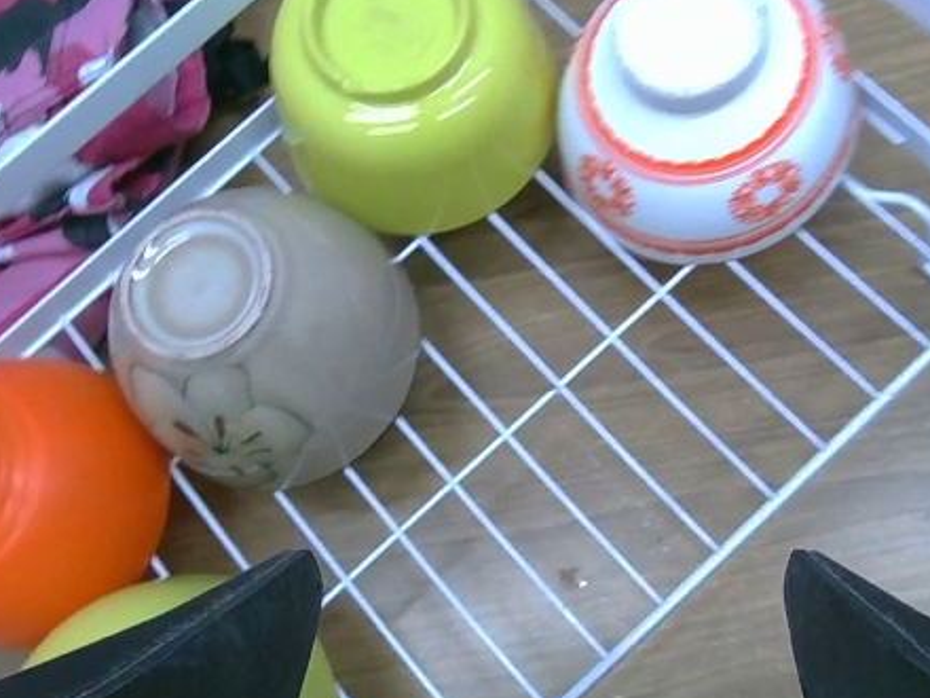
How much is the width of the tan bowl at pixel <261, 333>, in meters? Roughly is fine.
0.10
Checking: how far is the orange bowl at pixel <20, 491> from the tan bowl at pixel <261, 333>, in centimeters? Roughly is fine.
10
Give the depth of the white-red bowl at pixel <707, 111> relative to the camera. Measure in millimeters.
264
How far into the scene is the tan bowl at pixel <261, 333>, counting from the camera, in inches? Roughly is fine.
10
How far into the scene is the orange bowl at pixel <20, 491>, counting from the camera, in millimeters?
271
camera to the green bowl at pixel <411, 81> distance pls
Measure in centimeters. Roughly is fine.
28
